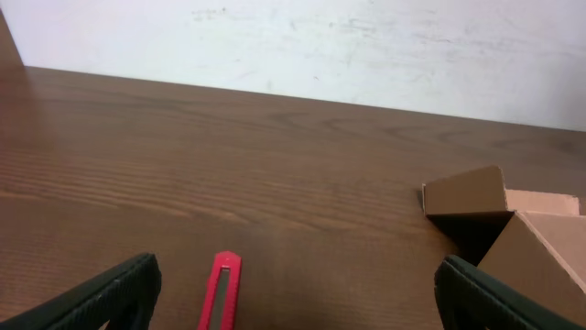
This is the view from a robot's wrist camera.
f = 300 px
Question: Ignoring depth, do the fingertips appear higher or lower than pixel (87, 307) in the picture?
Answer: higher

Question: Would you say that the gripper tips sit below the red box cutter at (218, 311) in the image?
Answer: no

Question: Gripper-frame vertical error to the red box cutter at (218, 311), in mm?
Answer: down by 132 millimetres

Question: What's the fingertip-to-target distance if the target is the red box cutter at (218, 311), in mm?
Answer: ~168 millimetres

